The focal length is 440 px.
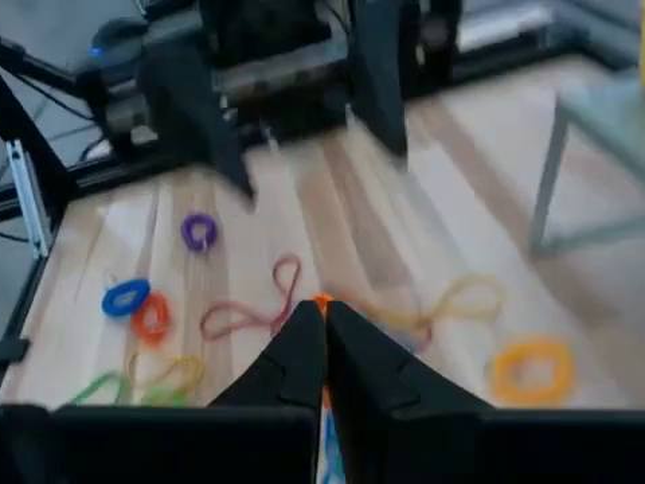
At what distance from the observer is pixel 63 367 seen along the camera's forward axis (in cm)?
39.1

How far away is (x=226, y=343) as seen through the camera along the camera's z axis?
380mm

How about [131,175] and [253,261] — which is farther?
[131,175]

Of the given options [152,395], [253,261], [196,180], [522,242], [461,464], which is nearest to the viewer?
[461,464]

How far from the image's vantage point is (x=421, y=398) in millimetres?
61

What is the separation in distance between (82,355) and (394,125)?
0.380 meters

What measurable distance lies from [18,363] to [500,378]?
1.430 ft

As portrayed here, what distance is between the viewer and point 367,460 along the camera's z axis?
70mm

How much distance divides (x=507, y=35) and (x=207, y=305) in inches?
22.39

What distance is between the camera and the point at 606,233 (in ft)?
1.291

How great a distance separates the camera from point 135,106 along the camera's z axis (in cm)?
19.6

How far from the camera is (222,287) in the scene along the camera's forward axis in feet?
1.406

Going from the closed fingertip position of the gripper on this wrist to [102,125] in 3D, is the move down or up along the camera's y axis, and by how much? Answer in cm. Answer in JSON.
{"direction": "up", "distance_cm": 7.4}

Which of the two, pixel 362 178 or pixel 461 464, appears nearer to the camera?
pixel 461 464

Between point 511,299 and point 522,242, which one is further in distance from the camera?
point 522,242

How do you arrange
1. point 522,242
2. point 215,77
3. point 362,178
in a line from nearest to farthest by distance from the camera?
point 215,77 < point 522,242 < point 362,178

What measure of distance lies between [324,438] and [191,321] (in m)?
0.171

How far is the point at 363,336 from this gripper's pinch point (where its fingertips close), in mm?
27

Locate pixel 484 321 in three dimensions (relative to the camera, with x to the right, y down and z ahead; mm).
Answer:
(126, 63, 354)

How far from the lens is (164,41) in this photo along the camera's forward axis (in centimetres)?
18.3

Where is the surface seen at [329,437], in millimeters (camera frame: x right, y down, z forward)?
(5, 138, 307)

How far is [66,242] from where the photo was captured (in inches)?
21.00

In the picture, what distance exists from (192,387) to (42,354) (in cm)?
18.0

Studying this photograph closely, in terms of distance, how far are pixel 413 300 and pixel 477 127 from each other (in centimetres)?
26.8

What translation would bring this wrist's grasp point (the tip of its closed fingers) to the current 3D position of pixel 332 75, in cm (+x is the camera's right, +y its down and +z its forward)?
(0.4, -10.1, 10.7)

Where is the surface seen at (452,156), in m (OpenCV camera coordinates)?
(0.144, -0.096, 0.507)

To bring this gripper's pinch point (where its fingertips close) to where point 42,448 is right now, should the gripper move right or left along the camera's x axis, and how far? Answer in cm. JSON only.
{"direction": "left", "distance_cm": 2.3}
